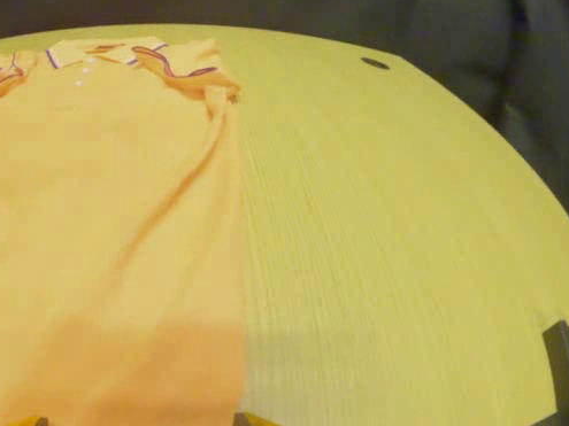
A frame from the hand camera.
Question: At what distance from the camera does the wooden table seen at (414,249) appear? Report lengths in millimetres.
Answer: 249mm

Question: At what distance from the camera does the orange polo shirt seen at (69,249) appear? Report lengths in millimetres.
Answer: 172mm

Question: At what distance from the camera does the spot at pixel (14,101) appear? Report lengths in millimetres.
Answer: 284mm

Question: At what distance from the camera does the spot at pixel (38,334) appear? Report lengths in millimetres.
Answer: 130mm

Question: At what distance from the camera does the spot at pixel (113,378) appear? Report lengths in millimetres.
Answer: 128mm

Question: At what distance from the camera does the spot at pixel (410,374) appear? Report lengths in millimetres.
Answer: 175mm

